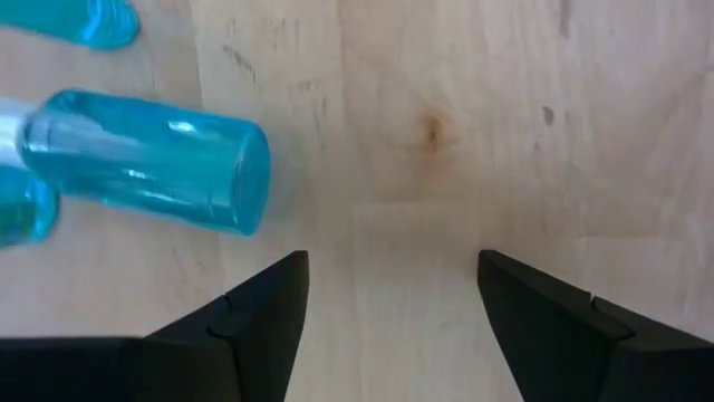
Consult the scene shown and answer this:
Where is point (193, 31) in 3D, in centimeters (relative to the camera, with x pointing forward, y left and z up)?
(10.7, 4.9, 5.1)

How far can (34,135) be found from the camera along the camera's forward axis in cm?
9.6

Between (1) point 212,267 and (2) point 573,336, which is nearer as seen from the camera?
(2) point 573,336

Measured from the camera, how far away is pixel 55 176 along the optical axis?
9.9 centimetres

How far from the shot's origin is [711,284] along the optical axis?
96mm

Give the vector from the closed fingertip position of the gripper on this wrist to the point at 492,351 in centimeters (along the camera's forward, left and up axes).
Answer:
(0.2, -3.2, -2.8)

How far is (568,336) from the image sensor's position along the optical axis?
67 millimetres

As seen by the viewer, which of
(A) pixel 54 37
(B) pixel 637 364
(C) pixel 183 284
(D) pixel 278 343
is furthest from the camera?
(C) pixel 183 284

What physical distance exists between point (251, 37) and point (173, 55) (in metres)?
0.03

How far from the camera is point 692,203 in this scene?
0.301 feet

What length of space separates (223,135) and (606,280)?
0.367ft

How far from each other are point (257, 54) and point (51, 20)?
5.2 centimetres

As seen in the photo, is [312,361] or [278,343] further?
[312,361]

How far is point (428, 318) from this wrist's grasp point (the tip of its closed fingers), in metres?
0.02

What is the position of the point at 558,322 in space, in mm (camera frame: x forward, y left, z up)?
(70, -39, -23)

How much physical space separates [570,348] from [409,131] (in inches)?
2.52

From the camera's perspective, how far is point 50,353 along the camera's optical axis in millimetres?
35

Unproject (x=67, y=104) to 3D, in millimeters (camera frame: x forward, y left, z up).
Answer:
(97, 79, 27)

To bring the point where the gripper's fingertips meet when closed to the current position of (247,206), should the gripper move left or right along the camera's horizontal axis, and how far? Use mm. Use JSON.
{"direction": "left", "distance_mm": 41}

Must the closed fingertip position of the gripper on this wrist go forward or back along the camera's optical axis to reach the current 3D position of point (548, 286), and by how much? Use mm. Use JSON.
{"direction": "back", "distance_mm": 31}

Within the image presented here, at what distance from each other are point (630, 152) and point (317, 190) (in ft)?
0.28

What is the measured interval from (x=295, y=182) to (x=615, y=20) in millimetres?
94

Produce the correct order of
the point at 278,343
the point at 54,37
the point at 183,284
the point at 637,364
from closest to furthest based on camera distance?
the point at 637,364 < the point at 278,343 < the point at 54,37 < the point at 183,284

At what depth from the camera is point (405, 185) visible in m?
0.10

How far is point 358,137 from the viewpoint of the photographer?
0.10 meters

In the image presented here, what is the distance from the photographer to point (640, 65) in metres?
0.09
